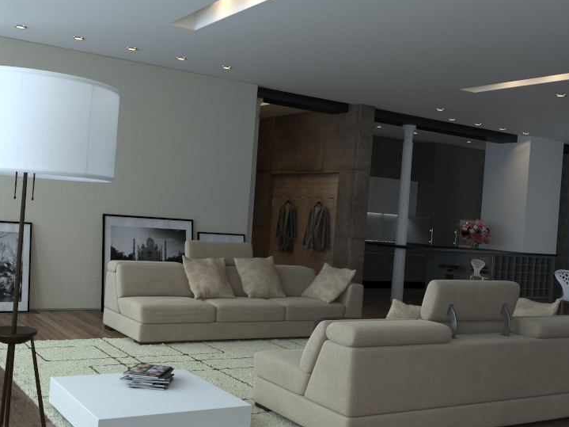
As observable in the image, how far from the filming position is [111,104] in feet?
8.98

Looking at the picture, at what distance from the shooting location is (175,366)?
554 centimetres

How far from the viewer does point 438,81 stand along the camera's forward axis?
8.42m

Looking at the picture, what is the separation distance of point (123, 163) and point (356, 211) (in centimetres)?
364

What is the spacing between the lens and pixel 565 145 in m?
13.5

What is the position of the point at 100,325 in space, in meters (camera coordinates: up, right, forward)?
(-1.16, -1.90, 7.18)

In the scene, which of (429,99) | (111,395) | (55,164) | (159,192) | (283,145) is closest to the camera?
(55,164)

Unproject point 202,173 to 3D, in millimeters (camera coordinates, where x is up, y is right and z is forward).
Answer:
(507, -1056, 8971)

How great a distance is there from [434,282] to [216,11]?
135 inches

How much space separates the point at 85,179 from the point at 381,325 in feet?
6.07

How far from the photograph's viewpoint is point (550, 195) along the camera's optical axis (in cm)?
1286

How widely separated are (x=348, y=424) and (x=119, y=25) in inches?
183

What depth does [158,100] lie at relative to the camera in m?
8.60

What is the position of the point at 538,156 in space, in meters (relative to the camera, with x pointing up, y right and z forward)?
(1.02, 4.52, 12.64)

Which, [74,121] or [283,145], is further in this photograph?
[283,145]

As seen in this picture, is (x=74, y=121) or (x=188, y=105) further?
(x=188, y=105)

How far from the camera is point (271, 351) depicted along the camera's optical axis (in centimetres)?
458

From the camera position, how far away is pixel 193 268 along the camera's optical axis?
706cm

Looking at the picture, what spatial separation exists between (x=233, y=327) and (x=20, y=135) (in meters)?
4.55

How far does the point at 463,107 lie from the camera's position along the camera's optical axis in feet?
33.0

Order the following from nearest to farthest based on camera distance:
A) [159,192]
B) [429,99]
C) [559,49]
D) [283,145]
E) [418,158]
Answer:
[559,49] → [159,192] → [429,99] → [283,145] → [418,158]

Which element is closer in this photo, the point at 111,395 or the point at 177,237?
the point at 111,395

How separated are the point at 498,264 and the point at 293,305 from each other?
6288mm
